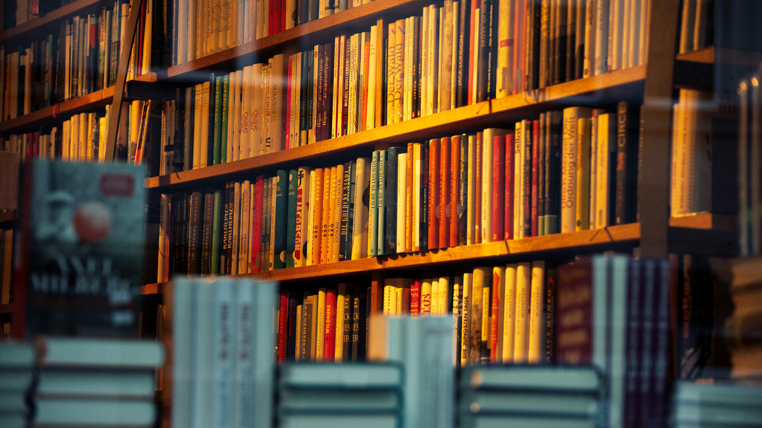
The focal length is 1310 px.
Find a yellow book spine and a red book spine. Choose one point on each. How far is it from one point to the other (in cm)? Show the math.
Yellow book spine: pixel (583, 174), depth ~ 229.9 cm
Red book spine: pixel (535, 175), depth ~ 237.7 cm
Offset across the image ~ 7.5 cm
Depth offset = 237.7 - 229.9 = 7.8 cm
Total distance = sqrt(offset across the image**2 + depth offset**2) = sqrt(7.5**2 + 7.8**2) = 10.8 cm
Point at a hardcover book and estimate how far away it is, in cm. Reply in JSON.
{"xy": [83, 248], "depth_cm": 162.8}
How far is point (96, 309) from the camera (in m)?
1.61
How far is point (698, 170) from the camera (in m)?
2.15
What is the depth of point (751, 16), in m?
2.14
